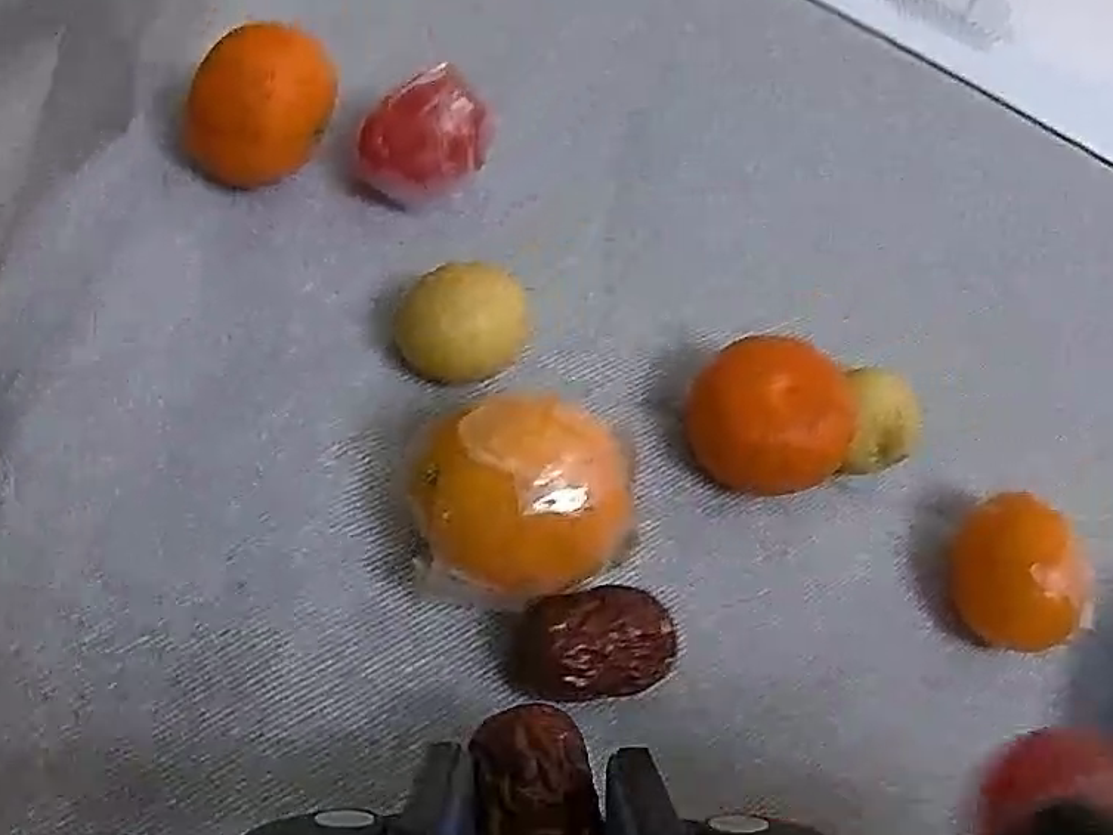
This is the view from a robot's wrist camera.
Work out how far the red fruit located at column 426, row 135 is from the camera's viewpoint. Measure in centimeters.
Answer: Roughly 23.6 cm.
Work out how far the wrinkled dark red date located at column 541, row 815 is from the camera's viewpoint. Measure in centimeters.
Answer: Roughly 13.9 cm.
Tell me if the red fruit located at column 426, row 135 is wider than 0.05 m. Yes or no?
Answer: No.
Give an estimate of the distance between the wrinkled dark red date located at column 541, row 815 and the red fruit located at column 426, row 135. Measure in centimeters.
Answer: Roughly 15.8 cm.
